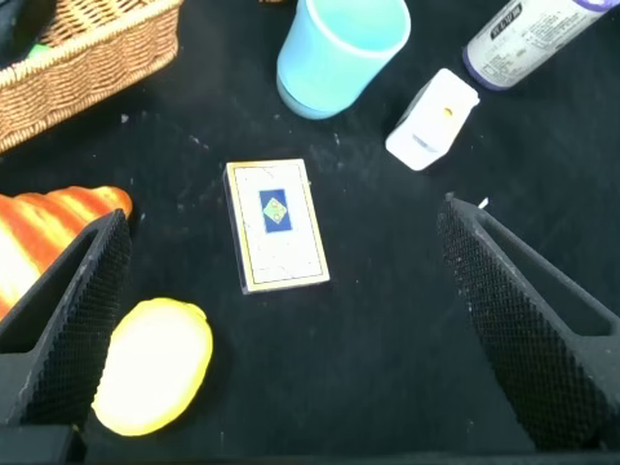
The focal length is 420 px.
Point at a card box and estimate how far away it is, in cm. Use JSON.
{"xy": [277, 224], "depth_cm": 30.6}
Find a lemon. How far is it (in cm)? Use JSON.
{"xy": [151, 364], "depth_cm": 22.1}
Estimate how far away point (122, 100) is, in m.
0.33
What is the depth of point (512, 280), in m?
0.09
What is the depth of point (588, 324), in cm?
7.8
